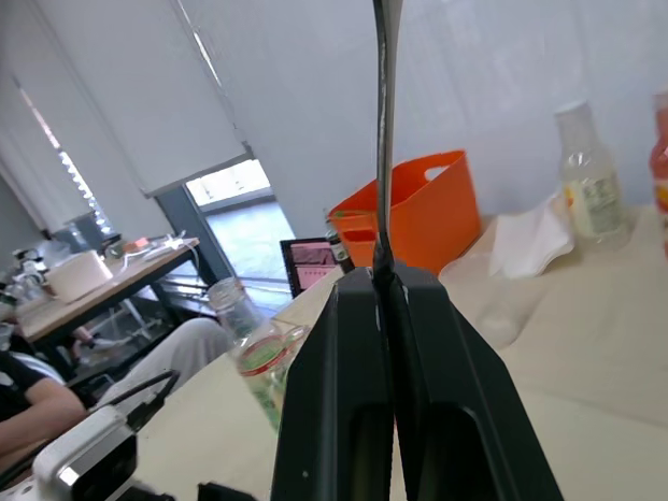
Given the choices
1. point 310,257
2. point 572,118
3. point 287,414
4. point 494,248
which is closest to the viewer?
point 287,414

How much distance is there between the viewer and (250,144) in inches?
56.63

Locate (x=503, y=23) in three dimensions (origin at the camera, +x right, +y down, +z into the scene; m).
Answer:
(0.283, -0.379, 0.687)

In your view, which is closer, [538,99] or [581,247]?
[581,247]

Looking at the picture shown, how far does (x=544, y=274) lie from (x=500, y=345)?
0.149 meters

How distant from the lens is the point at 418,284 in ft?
0.258

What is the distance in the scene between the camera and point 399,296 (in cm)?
7.7

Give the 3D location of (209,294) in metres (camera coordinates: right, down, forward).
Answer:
(-0.133, 0.047, 0.452)

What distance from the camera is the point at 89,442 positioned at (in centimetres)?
24.1

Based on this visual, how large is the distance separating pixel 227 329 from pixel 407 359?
16.10 inches

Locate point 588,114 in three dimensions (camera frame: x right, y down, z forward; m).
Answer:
(0.303, -0.162, 0.491)

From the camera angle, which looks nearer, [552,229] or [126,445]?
[126,445]

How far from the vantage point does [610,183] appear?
0.505 meters

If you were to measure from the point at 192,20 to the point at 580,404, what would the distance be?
4.773 ft

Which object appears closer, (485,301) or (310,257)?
(485,301)

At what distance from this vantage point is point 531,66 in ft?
2.259

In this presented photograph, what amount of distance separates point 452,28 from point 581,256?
0.470 meters

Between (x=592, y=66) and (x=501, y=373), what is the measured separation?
735 mm

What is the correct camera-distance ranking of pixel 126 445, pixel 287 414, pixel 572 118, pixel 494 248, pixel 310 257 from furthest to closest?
pixel 310 257
pixel 494 248
pixel 572 118
pixel 126 445
pixel 287 414

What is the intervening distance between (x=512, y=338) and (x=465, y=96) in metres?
0.512

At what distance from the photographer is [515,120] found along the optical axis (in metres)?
0.749

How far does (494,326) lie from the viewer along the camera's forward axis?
48.7 centimetres

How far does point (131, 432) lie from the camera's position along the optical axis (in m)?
0.255
